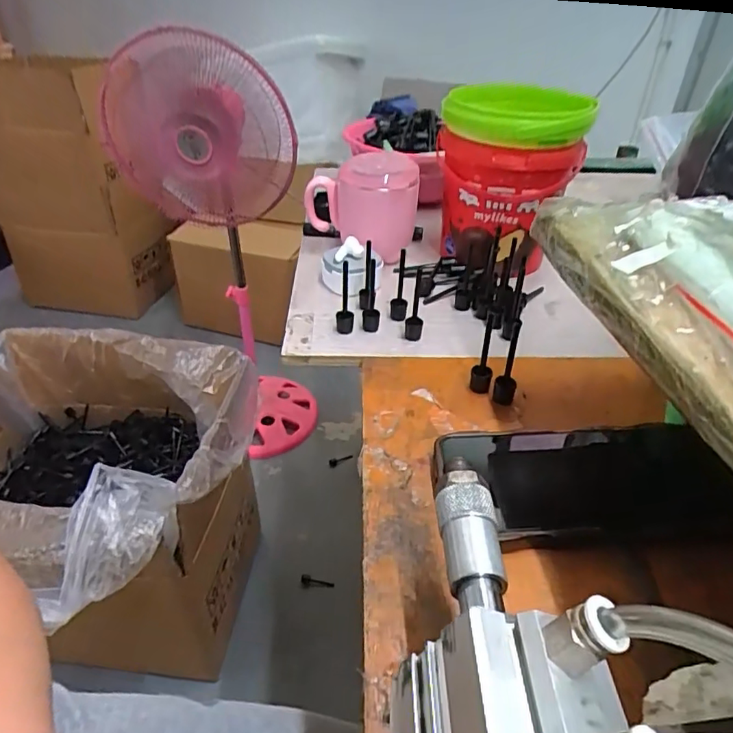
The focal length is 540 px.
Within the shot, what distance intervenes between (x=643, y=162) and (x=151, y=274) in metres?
1.521

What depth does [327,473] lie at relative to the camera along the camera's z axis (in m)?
1.277

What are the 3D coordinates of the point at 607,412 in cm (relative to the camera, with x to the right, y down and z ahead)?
(16.6, 3.1, 37.2)

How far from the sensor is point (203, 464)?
26.86 inches

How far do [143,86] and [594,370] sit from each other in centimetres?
92.4

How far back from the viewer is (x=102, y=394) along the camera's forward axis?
0.987 meters

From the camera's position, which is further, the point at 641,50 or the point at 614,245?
the point at 641,50

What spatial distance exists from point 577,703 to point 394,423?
9.02 inches

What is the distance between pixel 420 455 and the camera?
34.0 centimetres

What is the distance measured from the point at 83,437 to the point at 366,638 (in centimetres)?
89.6

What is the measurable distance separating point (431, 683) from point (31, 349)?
992mm

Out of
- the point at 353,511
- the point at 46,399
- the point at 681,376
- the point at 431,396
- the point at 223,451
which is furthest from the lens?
the point at 353,511

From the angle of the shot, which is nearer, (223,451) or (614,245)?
(614,245)

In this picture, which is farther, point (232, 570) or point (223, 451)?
point (232, 570)

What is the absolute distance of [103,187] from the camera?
1.545 metres

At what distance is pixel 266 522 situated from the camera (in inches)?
46.18

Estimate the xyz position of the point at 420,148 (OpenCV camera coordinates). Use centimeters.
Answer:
(6.4, -25.8, 63.9)

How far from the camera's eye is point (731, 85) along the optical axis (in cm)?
35.9

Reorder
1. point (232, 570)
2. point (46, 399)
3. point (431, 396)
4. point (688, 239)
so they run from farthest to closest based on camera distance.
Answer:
point (46, 399) → point (232, 570) → point (431, 396) → point (688, 239)

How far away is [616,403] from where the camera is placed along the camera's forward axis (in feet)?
1.234

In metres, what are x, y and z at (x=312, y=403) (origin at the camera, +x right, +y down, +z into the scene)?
(-0.145, 0.098, 1.442)

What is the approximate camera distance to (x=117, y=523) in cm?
57.8

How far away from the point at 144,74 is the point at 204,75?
11.2cm
